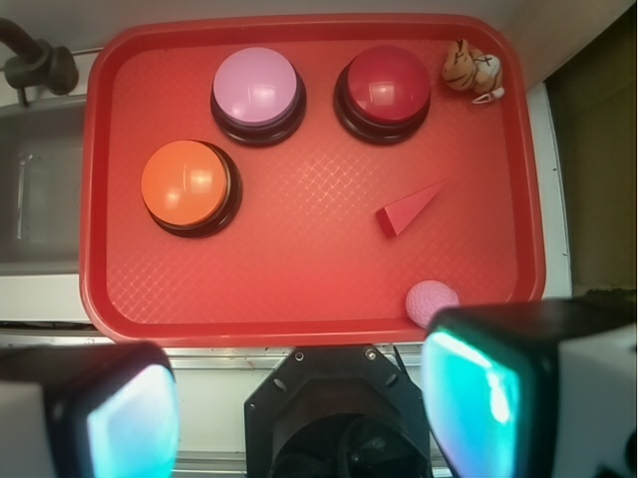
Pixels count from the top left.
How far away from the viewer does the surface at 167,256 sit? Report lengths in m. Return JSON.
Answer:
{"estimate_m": 0.301}
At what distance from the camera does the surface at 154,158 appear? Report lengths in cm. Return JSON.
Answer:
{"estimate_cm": 27.0}
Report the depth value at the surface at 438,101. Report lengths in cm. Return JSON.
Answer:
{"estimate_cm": 31.5}
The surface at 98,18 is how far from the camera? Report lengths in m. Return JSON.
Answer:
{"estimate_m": 0.292}
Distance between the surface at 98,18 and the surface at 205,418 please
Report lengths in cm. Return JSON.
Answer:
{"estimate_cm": 39.8}
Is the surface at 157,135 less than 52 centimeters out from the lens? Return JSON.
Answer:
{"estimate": true}
